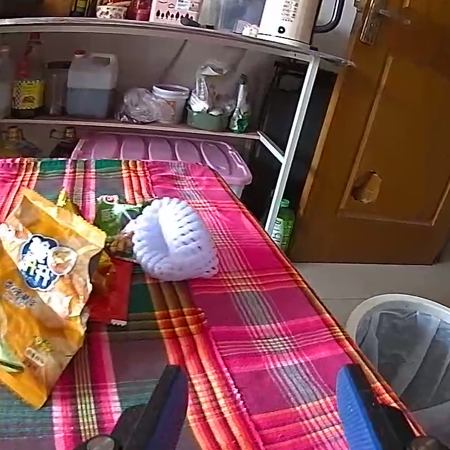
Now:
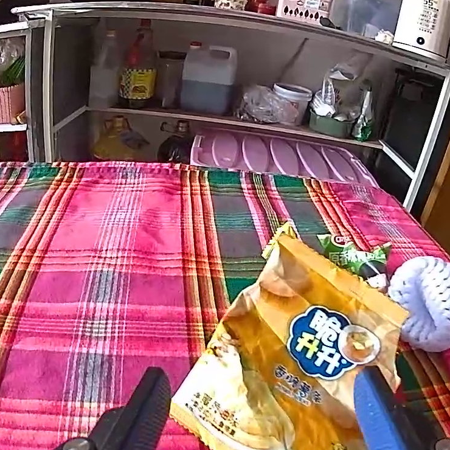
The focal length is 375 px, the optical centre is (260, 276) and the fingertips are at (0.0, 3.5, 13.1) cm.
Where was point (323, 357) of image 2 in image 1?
[40, 273]
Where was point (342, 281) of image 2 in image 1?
[61, 216]
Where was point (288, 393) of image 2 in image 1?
[11, 300]
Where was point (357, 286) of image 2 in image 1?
[72, 219]
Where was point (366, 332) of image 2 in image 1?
[69, 251]
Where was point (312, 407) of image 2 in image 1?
[25, 310]
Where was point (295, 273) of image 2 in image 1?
[28, 214]
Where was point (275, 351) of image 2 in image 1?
[9, 271]
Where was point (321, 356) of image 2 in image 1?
[38, 273]
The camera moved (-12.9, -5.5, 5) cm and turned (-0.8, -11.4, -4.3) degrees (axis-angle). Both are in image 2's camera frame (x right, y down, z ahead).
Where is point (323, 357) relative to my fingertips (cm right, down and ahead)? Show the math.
Match in image 1: (40, 273)
Lens distortion: too large to triangulate
Estimated depth ≈ 18.4 cm
Right of the camera ≈ 3.2 cm
Down from the camera ≈ 4.1 cm
Offset = (right, down, depth) - fingertips = (3.2, 4.1, 18.4) - (0.0, 3.5, 13.1) = (3.2, 0.6, 5.3) cm
Between the fingers? no
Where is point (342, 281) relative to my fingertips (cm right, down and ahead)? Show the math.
Match in image 1: (61, 216)
Lens distortion: too large to triangulate
Estimated depth ≈ 19.6 cm
Right of the camera = (x - centre x) × depth / focal length = (342 - 260) × 19.6 / 375 = 4.3 cm
Down from the camera = (y - centre y) × depth / focal length = (281 - 276) × 19.6 / 375 = 0.3 cm
Offset = (right, down, depth) - fingertips = (4.3, 0.3, 19.6) - (0.0, 3.5, 13.1) = (4.3, -3.2, 6.5) cm
Between the fingers? no
